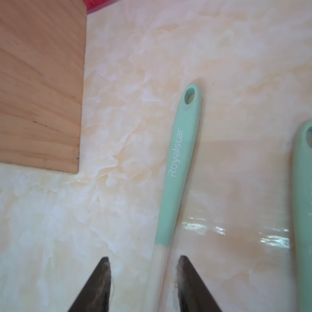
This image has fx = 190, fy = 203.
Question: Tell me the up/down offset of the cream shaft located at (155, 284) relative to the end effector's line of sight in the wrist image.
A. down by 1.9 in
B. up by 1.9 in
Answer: A

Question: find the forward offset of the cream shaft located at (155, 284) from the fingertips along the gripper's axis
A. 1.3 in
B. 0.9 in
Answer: B

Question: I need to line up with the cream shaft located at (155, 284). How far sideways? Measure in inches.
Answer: right by 0.4 in

